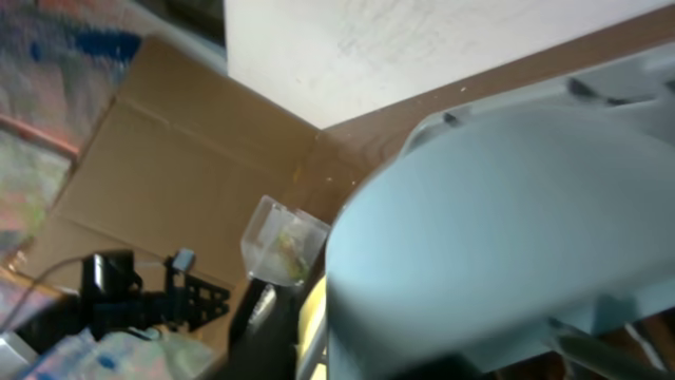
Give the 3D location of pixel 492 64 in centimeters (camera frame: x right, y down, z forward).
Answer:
(18.6, -14.5, 40.0)

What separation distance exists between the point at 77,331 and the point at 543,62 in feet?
2.306

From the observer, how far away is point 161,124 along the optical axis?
3.427 feet

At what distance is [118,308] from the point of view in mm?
537

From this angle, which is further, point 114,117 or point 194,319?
point 114,117

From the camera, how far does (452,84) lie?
48.1cm

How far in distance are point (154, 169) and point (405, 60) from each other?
0.866 m

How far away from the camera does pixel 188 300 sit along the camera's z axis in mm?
549

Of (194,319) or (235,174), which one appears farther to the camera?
(235,174)

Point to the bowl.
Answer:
(496, 232)

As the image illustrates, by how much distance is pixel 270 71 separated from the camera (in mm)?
851

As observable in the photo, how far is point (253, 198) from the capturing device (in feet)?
3.731

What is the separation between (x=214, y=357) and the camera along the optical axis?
104.9 centimetres

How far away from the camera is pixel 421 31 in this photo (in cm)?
41.1

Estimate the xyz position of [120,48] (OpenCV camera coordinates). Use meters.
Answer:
(-0.635, -0.416, 1.007)

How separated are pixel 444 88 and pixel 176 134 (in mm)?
857

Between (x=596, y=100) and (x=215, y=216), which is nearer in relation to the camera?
(x=596, y=100)

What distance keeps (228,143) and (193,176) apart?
0.152 metres
